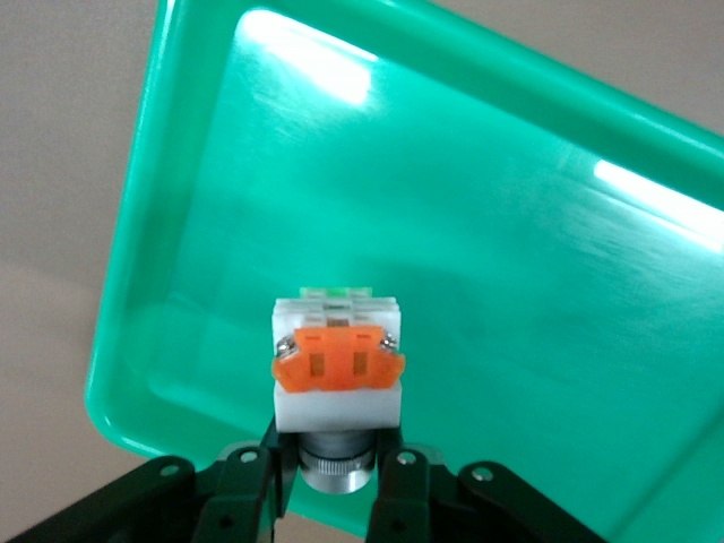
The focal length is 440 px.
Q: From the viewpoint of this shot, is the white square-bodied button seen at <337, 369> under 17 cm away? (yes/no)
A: Yes
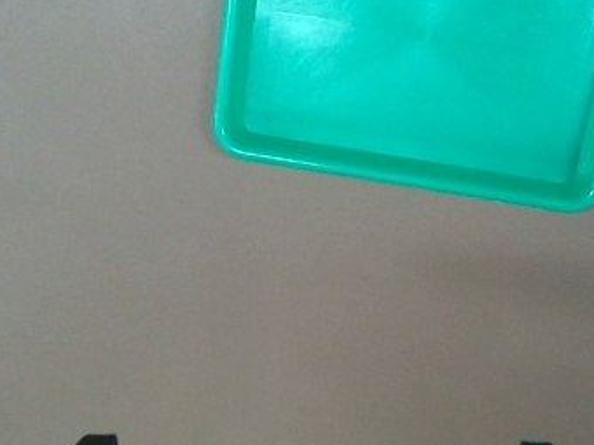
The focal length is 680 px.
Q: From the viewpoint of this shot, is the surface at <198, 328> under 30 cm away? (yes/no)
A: No
